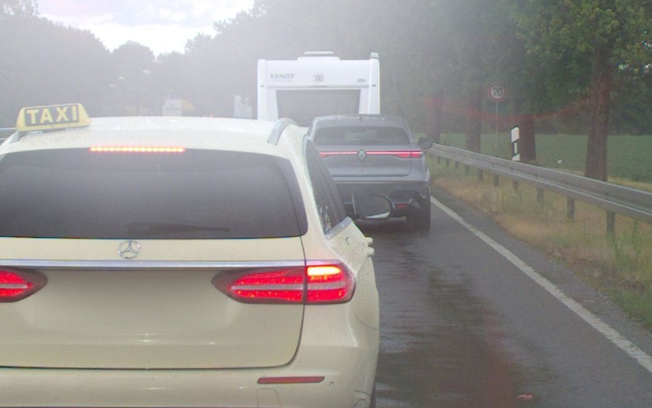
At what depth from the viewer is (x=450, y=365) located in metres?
7.80

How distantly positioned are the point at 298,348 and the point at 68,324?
32.7 inches

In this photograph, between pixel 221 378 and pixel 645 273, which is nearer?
pixel 221 378

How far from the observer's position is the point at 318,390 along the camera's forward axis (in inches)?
312

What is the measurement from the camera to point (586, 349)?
14.3 metres

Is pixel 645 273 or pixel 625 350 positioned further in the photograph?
pixel 645 273

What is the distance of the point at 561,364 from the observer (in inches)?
529

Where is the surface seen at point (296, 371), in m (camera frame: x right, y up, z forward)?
(-0.10, -0.59, 7.85)

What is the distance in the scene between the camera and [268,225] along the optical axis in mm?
7909

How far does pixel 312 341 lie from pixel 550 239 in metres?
17.4

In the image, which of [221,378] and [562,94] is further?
[562,94]

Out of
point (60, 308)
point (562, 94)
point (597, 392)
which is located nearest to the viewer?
point (60, 308)

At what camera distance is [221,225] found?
7858 mm

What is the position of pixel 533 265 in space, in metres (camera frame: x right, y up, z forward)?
(2.07, -0.61, 21.74)

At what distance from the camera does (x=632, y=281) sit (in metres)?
19.4

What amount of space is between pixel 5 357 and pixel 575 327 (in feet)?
27.1

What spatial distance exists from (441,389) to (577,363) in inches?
221

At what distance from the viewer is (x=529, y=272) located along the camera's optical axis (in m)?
20.6

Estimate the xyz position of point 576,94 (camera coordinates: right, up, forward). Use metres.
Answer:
(7.49, 3.25, 65.19)

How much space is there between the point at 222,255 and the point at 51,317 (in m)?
0.65

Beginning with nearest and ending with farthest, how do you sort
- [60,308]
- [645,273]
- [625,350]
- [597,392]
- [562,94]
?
[60,308]
[597,392]
[625,350]
[645,273]
[562,94]

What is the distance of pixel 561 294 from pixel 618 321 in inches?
101

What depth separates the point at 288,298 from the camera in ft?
25.8
